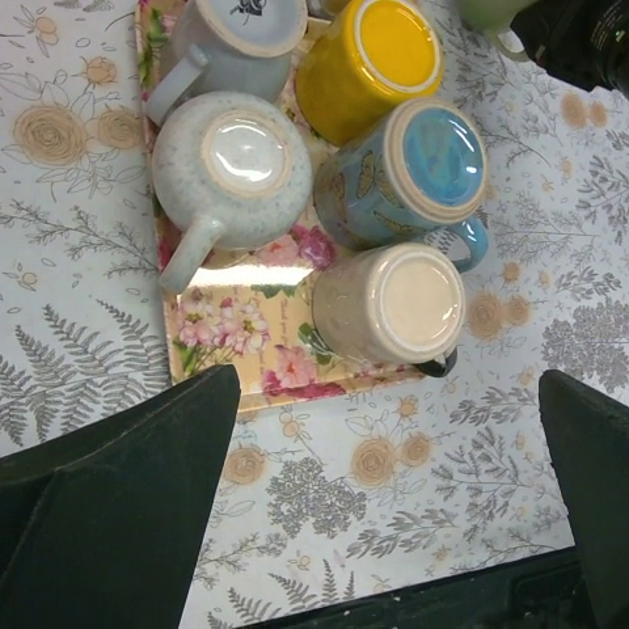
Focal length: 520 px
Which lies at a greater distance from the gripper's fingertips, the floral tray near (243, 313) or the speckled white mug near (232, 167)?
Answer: The floral tray
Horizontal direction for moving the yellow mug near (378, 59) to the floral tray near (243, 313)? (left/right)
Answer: Left
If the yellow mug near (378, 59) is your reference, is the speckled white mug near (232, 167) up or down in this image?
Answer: Down
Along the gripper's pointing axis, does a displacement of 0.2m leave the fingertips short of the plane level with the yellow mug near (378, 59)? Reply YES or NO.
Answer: YES
